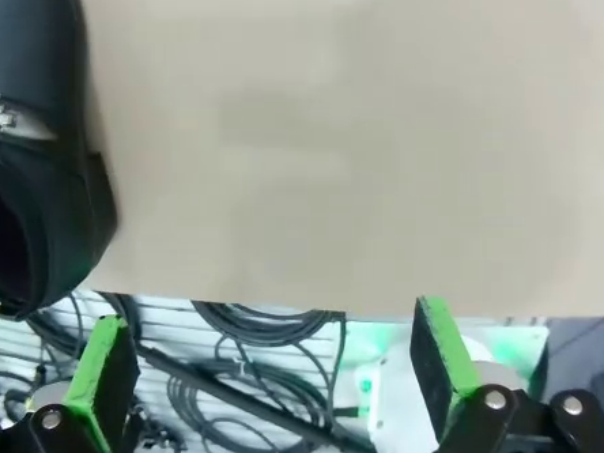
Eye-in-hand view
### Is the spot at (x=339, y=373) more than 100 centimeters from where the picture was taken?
No.

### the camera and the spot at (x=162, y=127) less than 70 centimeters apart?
Yes.

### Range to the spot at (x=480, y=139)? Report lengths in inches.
10.1 inches.

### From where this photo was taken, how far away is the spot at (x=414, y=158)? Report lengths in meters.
0.268 meters.

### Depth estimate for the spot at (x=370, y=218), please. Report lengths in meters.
0.293 meters.

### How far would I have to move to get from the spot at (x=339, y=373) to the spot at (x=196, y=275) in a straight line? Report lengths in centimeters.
30.4 centimeters.

